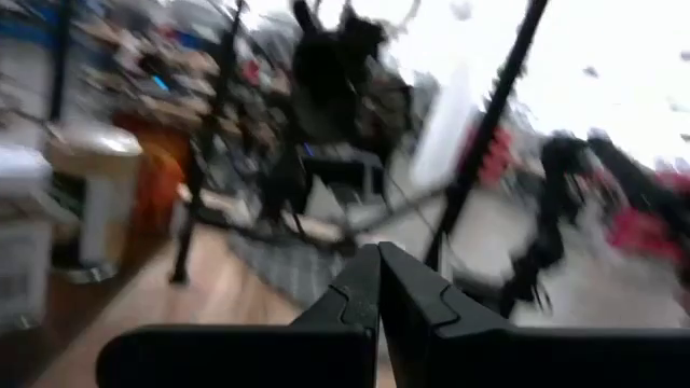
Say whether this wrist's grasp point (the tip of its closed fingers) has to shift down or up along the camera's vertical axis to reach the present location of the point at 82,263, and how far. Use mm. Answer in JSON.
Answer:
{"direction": "down", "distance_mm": 34}

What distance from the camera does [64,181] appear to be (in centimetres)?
25.1

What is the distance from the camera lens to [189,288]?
19.58 inches

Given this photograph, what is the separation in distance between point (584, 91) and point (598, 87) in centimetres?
13.3

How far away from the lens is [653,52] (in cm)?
356.4

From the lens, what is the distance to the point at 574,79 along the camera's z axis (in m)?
3.872

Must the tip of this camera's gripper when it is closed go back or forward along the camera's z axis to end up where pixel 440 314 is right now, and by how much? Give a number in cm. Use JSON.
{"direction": "back", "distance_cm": 4.7}

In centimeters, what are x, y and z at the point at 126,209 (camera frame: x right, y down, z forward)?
(-18.6, 1.1, 29.2)

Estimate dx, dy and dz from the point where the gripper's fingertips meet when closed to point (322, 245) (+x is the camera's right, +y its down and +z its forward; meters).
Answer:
(-0.062, 0.084, 0.638)

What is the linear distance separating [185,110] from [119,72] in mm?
2276

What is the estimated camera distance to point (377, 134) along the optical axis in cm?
35.8

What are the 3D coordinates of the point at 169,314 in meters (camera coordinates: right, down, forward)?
(-0.223, 0.147, 0.436)

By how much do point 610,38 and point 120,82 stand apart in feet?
17.130

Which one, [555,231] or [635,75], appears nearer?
[555,231]

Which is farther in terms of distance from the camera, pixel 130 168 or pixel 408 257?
pixel 130 168

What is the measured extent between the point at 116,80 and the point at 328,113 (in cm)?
433.1

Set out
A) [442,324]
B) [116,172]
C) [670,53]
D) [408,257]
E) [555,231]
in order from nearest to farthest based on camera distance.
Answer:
1. [442,324]
2. [408,257]
3. [116,172]
4. [555,231]
5. [670,53]

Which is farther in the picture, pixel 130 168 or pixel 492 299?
pixel 492 299

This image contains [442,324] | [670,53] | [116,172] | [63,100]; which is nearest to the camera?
[442,324]

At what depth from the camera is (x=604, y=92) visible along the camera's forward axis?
3.813m

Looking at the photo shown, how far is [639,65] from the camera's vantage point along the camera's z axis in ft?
11.893

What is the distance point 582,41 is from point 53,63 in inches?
183.14

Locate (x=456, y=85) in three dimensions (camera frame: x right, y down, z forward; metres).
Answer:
(1.358, -1.384, 4.326)

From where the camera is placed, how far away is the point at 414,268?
0.273 ft

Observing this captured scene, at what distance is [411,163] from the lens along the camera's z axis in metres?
4.687

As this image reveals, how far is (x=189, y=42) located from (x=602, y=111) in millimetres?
4568

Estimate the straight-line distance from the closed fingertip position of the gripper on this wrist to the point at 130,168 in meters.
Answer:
0.254
